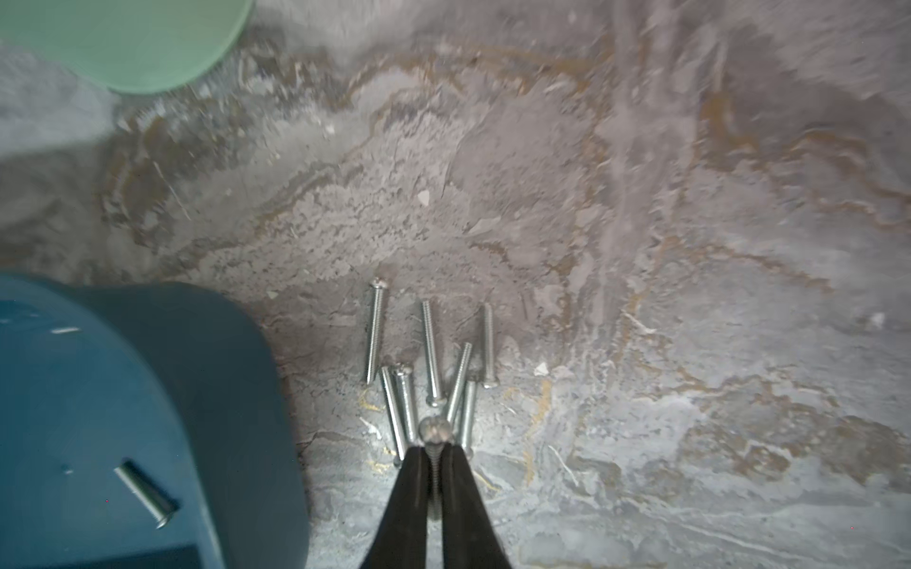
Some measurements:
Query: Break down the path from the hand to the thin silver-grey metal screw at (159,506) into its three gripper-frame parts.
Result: 13.0 centimetres to the left, 6.5 centimetres down, 2.5 centimetres forward
